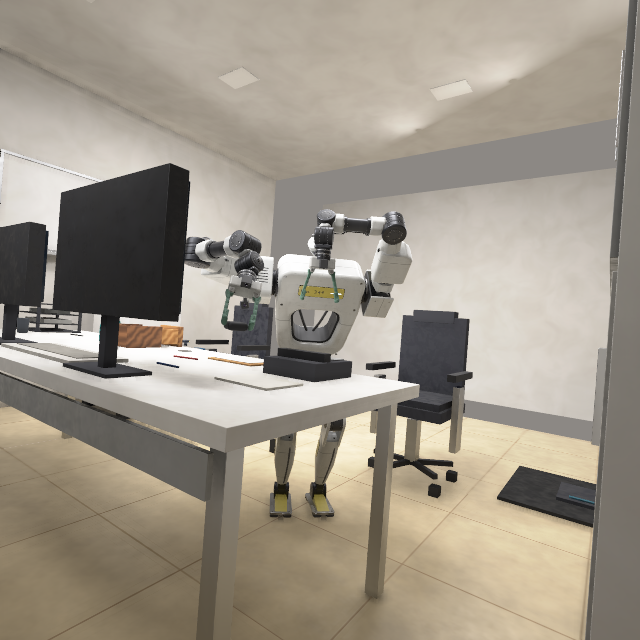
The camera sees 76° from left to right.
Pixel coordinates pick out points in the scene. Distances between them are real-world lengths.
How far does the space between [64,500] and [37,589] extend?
67.2cm

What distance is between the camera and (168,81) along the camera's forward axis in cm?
362.2

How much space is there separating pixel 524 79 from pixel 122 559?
401.7 cm

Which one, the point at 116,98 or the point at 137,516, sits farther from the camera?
the point at 116,98

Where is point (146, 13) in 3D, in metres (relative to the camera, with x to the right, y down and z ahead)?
(-1.190, -2.102, 2.803)

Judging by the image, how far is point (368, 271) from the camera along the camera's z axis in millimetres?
1990

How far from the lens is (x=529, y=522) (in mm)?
2066

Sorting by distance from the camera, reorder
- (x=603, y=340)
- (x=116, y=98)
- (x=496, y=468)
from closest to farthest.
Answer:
(x=496, y=468) → (x=116, y=98) → (x=603, y=340)

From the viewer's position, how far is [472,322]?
18.311ft

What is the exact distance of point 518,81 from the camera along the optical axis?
3249 millimetres

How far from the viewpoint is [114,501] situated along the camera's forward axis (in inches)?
77.25

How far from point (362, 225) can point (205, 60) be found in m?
2.594

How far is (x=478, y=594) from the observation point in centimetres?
147.0

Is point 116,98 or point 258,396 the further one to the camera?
point 116,98

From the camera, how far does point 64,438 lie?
2.792 meters

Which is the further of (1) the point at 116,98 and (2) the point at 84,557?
(1) the point at 116,98

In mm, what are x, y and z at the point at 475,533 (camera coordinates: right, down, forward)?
(728, 999, 1913)

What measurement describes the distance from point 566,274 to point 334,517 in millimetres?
4450

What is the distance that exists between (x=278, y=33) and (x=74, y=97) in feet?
7.104

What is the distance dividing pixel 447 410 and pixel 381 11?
2.541 metres

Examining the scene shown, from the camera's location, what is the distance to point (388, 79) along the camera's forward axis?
3.351 meters

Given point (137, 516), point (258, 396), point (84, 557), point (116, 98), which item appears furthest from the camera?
point (116, 98)

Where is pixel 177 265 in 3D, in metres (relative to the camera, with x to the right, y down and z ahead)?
(-0.371, -0.142, 1.064)
